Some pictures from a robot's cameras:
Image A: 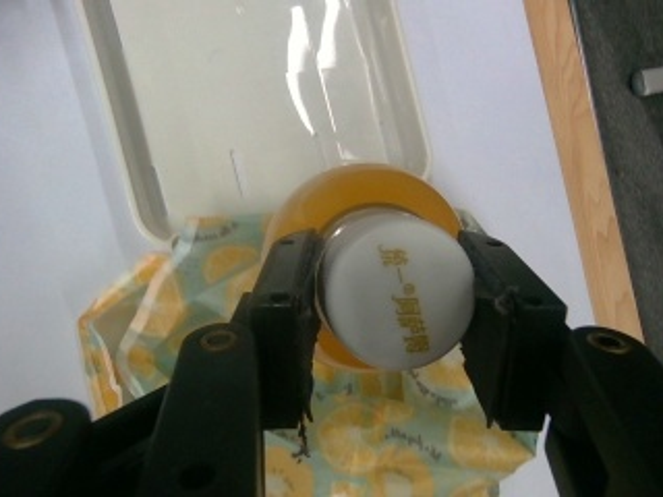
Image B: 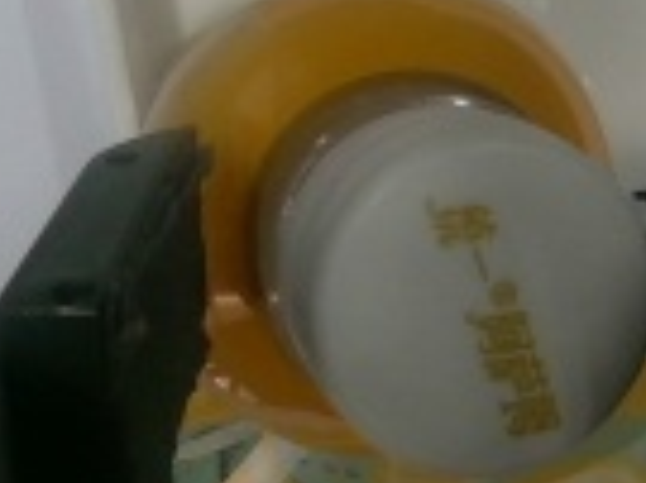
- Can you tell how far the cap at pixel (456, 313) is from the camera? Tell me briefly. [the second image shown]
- Somewhere near 0.088 metres.
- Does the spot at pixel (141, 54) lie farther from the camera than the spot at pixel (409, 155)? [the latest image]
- Yes.
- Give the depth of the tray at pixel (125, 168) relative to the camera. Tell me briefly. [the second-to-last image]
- 0.276 metres.
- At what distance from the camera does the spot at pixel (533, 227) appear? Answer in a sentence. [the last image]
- It's 0.088 metres away.
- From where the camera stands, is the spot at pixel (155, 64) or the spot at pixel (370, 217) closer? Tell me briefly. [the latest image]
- The spot at pixel (370, 217), it seems.
